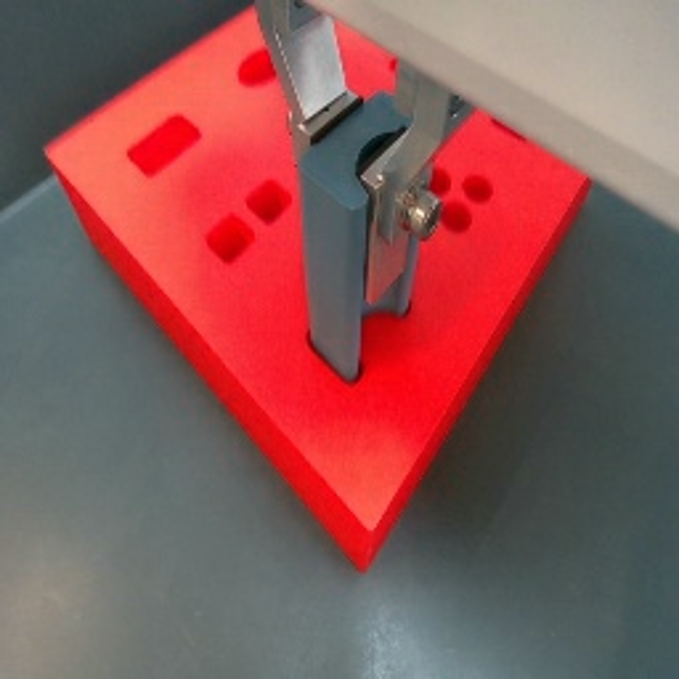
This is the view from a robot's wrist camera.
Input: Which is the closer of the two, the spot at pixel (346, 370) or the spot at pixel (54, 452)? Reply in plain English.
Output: The spot at pixel (346, 370) is closer to the camera.
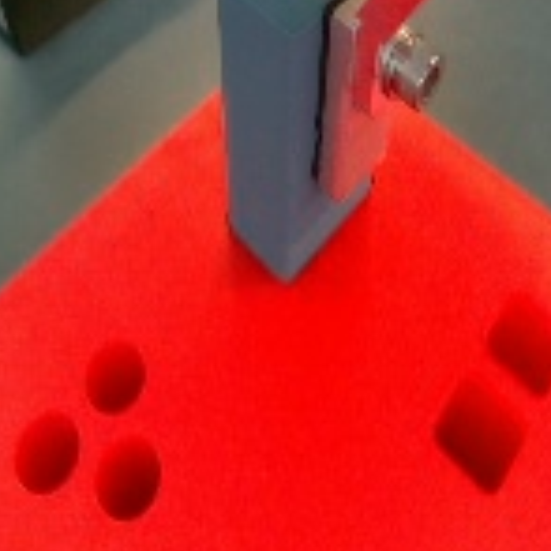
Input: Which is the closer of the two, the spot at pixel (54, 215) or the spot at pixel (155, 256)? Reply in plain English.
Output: The spot at pixel (155, 256) is closer to the camera.
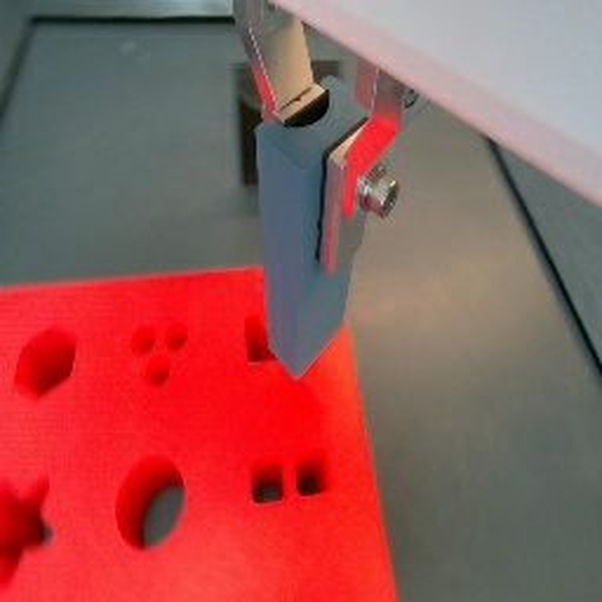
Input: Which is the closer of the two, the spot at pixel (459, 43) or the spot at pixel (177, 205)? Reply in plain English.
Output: The spot at pixel (459, 43) is closer to the camera.
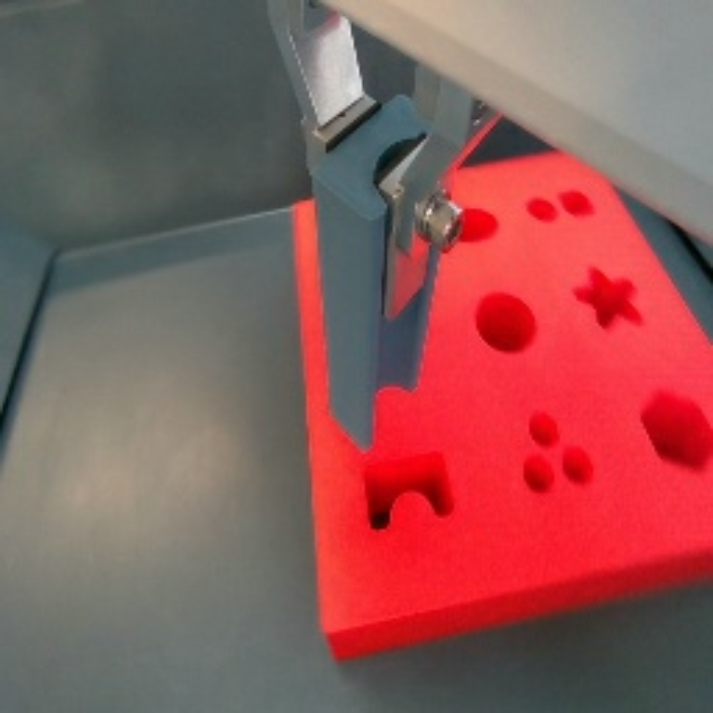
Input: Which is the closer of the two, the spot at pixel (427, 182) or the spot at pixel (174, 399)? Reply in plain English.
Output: The spot at pixel (427, 182) is closer to the camera.
